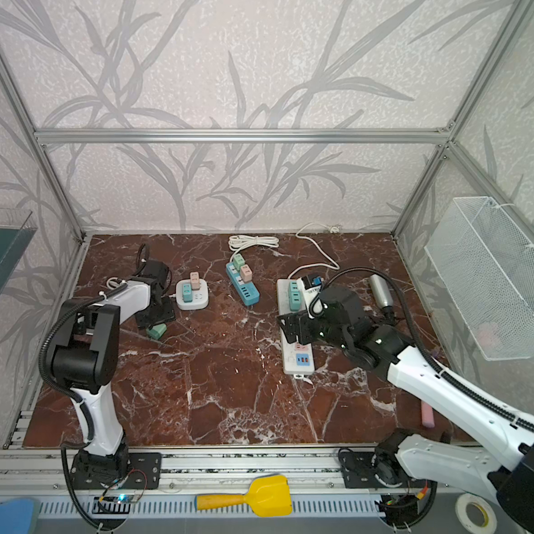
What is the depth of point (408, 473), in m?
0.630
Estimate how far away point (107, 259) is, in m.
1.178
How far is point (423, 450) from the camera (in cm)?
60.2
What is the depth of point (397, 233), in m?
1.263
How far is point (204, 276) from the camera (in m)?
1.123
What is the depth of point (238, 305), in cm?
105.4
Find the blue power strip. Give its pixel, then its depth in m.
(246, 292), 1.048 m
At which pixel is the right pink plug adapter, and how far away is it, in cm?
(246, 273), 103.8 cm
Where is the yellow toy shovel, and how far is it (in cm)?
(268, 495), 71.6 cm
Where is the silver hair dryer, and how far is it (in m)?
(381, 293), 1.043 m
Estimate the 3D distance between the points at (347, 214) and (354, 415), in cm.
70.2
